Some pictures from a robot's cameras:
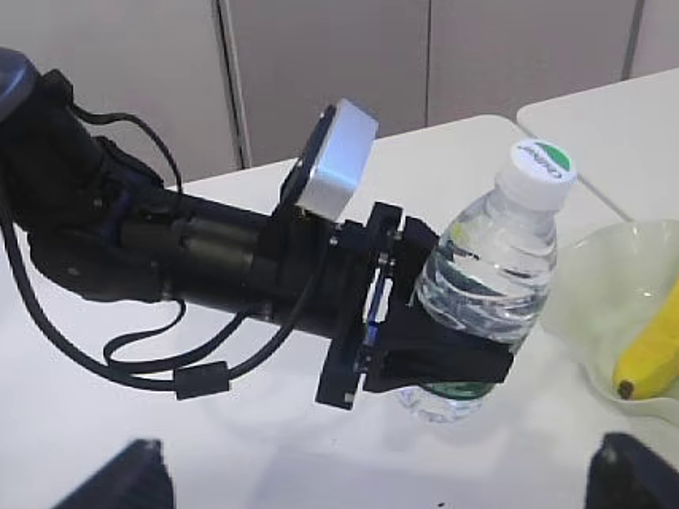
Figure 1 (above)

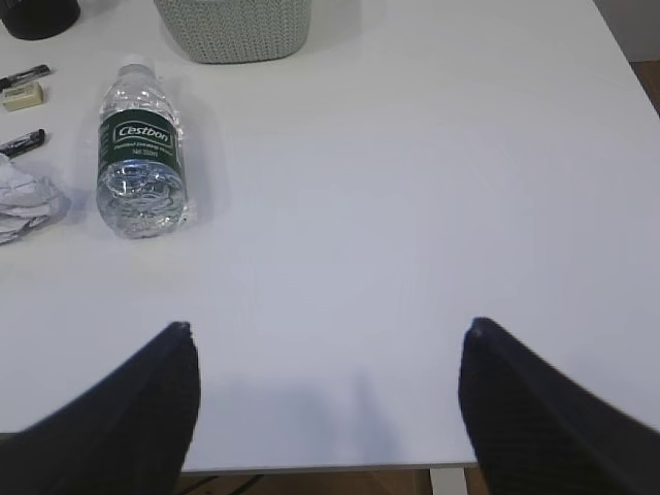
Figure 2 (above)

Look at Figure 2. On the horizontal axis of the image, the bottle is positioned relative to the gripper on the left.
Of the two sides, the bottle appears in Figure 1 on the right.
